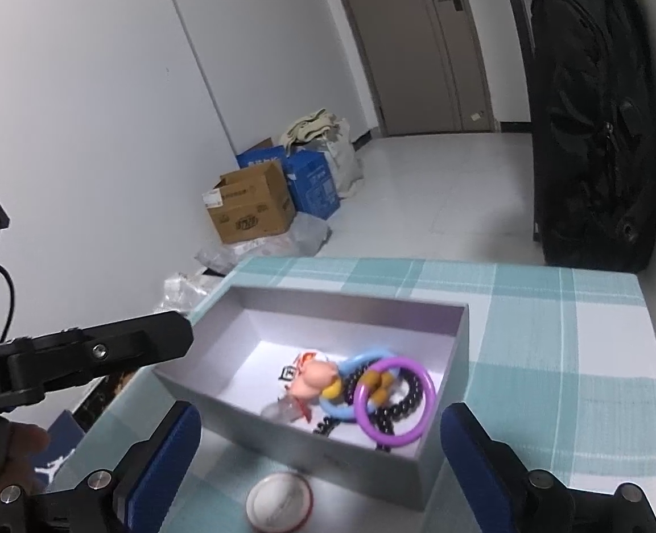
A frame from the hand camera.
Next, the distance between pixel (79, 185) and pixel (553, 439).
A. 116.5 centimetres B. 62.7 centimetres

A

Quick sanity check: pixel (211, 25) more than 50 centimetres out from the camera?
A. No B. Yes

B

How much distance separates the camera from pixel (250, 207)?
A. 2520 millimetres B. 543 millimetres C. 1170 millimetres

C

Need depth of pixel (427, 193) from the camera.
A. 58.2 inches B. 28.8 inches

A

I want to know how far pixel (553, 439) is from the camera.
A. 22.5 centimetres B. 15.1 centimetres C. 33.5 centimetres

B

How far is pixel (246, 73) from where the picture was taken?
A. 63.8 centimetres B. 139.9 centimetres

B

